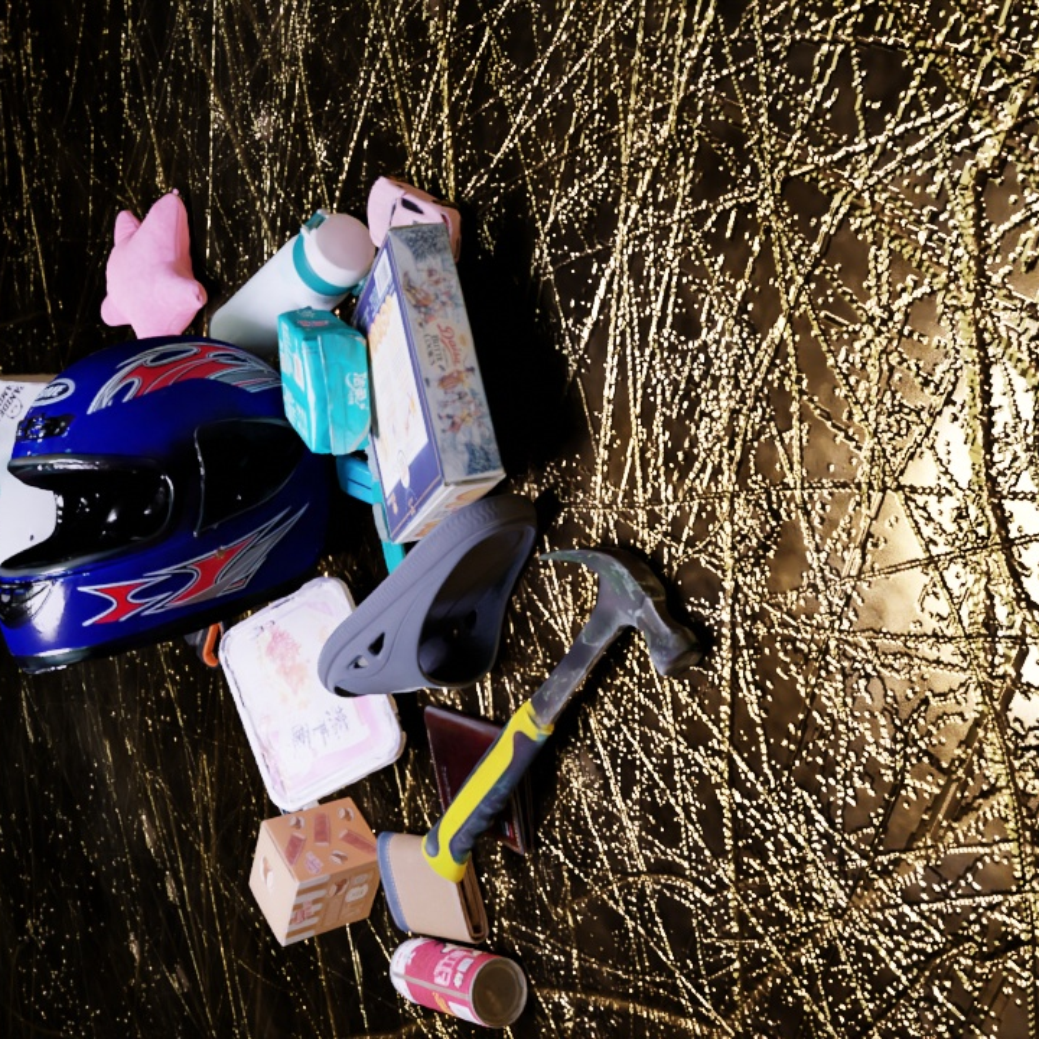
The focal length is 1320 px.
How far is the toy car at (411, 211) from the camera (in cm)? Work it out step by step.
Edges: (366, 210), (460, 227)
True size parallel to the image plane ~ 7.1 cm
Size in pixels = sqrt((460 - 366)**2 + (227 - 210)**2) = 96 px
Distance from the camera = focal length * true size / size in pixels = 1320 * 7.1 / 96 = 97.6 cm
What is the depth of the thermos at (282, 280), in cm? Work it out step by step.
Edges: (238, 346), (364, 223)
True size parallel to the image plane ~ 15.0 cm
Size in pixels = sqrt((364 - 238)**2 + (346 - 223)**2) = 176 px
Distance from the camera = focal length * true size / size in pixels = 1320 * 15.0 / 176 = 112.5 cm
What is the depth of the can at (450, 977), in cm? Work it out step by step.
Edges: (390, 962), (526, 1000)
True size parallel to the image plane ~ 11.5 cm
Size in pixels = sqrt((526 - 390)**2 + (1000 - 962)**2) = 141 px
Distance from the camera = focal length * true size / size in pixels = 1320 * 11.5 / 141 = 107.7 cm
